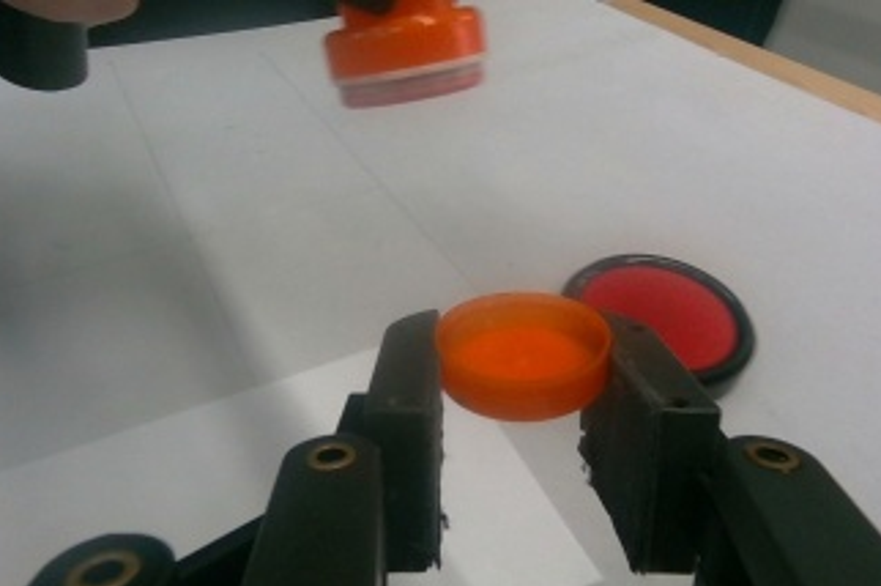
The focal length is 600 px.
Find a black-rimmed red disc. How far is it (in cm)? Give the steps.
Location: (649, 288)
Opposite edges: (601, 261), (748, 357)
Apparent size = sqrt((748 - 601)^2 + (357 - 261)^2) = 176 px
True size: about 6.3 cm
Distance = focal length * true size / apparent size = 600 * 6.3 / 176 = 21.5 cm
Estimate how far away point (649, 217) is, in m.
0.277
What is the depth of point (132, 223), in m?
0.262
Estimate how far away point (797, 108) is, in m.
0.369
